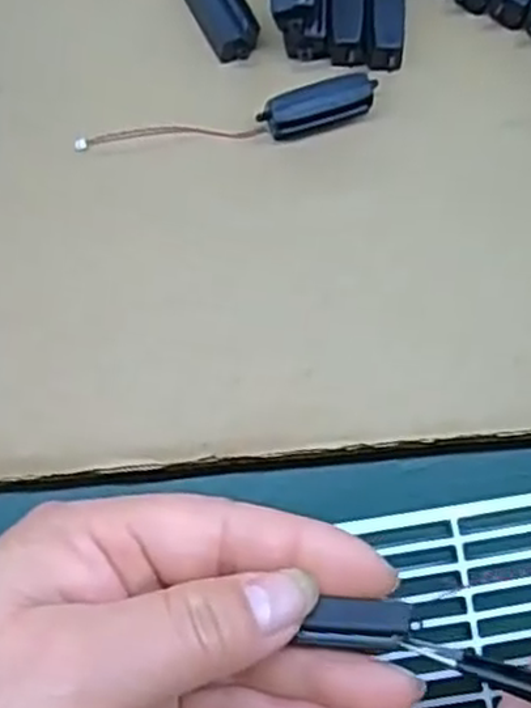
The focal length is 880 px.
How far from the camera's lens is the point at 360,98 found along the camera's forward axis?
24.0 centimetres

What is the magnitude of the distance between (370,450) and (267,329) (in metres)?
0.042

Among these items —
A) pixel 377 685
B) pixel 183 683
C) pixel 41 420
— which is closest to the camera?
pixel 183 683

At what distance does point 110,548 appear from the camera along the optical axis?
0.189 metres

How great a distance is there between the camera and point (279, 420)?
0.752ft

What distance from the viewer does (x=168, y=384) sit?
0.230m

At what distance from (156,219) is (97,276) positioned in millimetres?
22

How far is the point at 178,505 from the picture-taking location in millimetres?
197

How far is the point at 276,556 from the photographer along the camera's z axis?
7.86 inches

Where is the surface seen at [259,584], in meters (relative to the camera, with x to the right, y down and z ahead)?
(-0.001, 0.051, 0.193)

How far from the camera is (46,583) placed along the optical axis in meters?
0.179

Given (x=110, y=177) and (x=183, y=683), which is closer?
(x=183, y=683)

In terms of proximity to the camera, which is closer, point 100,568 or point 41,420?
point 100,568

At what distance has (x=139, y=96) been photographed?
0.249 m

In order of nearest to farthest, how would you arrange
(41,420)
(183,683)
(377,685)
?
(183,683) → (377,685) → (41,420)

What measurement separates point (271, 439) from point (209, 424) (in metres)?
0.016

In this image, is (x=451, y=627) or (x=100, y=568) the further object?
(x=451, y=627)

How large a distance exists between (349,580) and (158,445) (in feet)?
0.202

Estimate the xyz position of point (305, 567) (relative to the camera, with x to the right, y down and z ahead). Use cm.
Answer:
(0.9, 4.9, 19.9)

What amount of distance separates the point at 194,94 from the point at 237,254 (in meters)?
0.048

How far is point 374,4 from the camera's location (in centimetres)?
24.2

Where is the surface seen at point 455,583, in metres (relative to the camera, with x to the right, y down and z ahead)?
(0.052, 0.063, 0.241)
